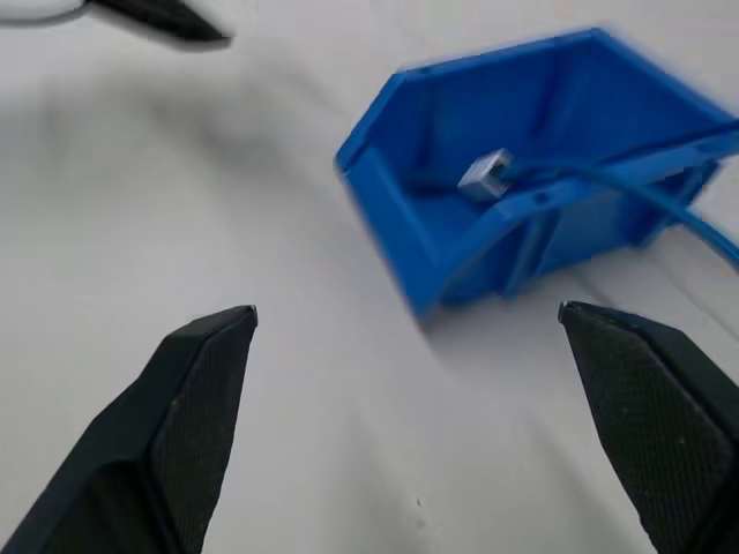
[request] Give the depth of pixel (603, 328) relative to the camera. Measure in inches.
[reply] I'd say 3 in.
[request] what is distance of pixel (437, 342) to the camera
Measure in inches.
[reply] The depth is 9 in.
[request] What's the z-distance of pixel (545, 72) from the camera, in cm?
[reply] That's 27 cm.
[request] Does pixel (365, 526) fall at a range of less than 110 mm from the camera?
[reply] No
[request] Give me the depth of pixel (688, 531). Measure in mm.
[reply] About 64 mm from the camera.
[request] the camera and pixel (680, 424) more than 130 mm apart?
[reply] No
